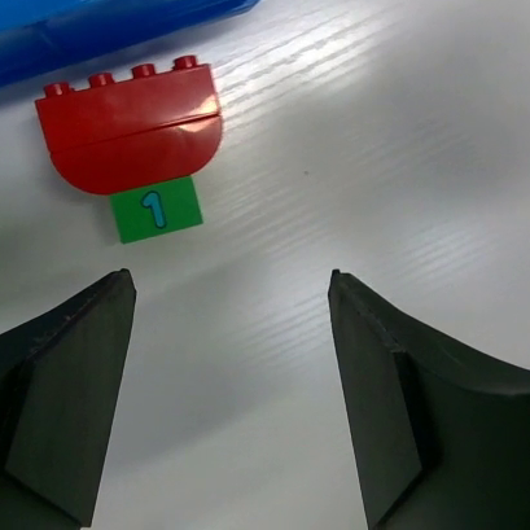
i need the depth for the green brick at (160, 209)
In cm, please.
About 18.9 cm.

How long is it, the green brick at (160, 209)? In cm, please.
About 3.1 cm.

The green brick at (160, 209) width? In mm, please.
About 18 mm.

